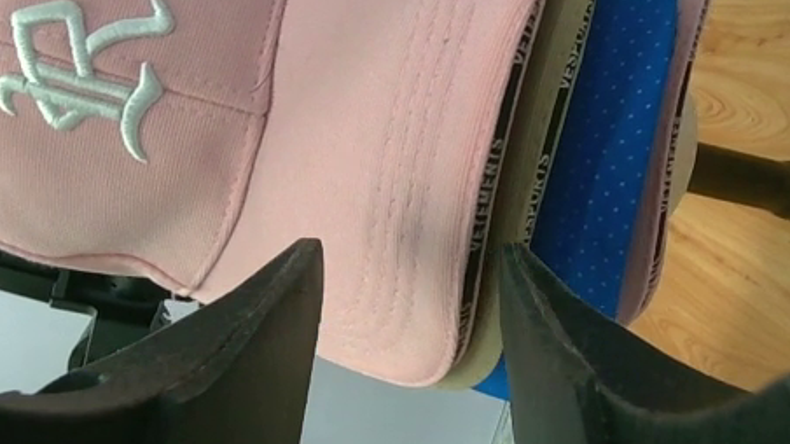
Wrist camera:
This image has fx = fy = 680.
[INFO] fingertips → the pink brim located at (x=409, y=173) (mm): 20
